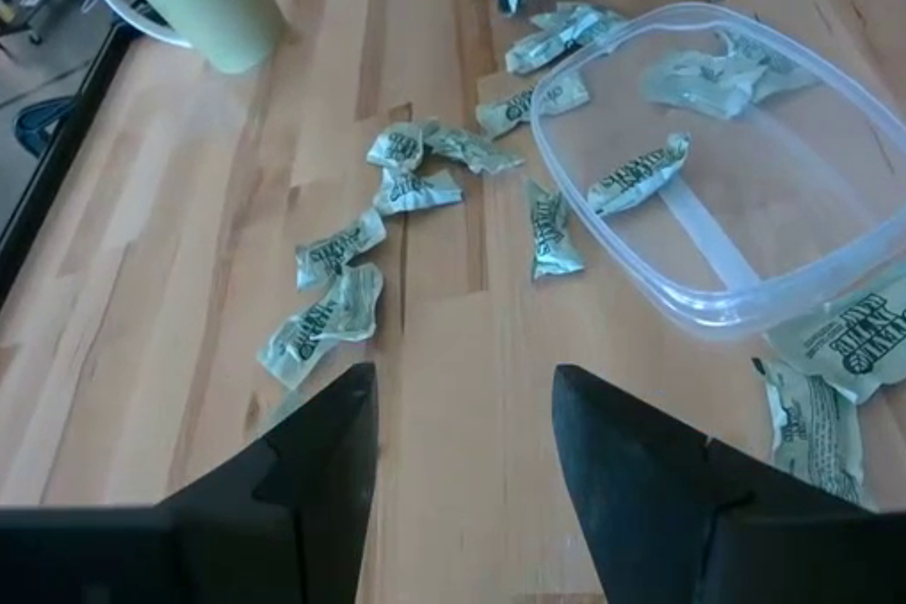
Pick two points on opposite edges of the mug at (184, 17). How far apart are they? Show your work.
Physical span ≈ 13.4 cm
Opposite edges: (121, 17), (282, 17)
Apparent span = 282 - 121 = 161 px
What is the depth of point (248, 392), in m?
0.296
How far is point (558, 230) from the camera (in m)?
0.258
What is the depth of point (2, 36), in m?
3.687
